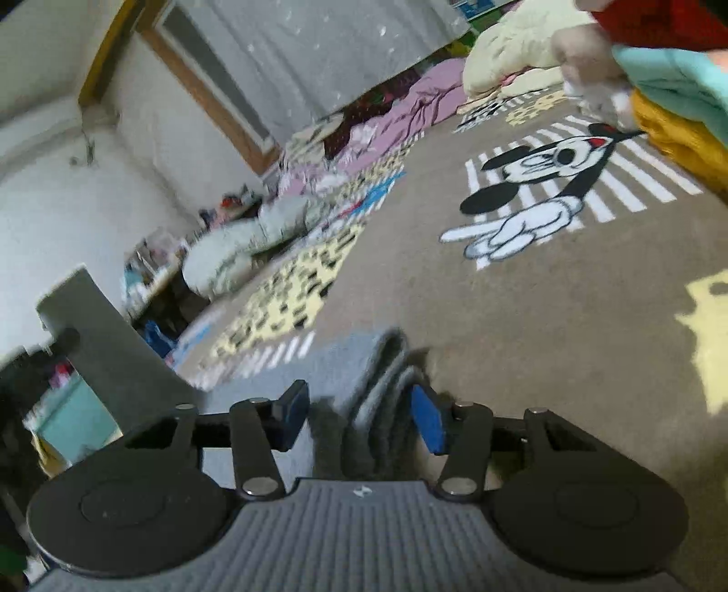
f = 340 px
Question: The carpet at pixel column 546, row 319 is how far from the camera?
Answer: 14.8 cm.

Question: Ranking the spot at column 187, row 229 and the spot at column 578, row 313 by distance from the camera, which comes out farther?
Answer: The spot at column 187, row 229.

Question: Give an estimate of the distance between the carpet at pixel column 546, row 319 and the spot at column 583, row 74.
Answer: 22.5 cm.

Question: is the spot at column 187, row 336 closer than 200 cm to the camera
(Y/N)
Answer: Y.

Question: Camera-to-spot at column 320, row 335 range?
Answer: 30.1 cm.

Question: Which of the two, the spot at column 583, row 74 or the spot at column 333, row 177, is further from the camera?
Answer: The spot at column 333, row 177.

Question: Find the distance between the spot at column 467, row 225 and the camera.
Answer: 28.1 cm.

